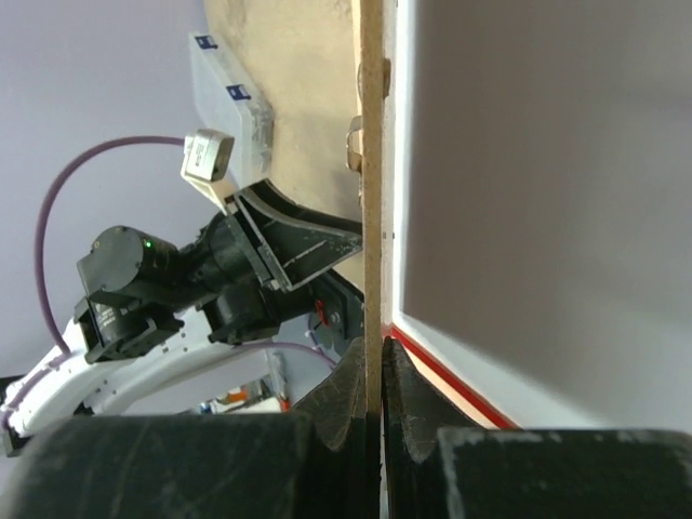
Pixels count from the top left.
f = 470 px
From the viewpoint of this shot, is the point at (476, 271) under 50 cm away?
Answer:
yes
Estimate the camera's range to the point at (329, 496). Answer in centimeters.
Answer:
I'd estimate 4.4 cm.
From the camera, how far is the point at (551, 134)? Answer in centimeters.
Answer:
Close to 26.0 cm.
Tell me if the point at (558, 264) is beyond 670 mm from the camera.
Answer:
no
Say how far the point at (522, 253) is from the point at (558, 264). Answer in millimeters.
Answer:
Around 29 mm, point to point.
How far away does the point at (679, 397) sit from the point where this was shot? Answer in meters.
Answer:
0.236 m from the camera.
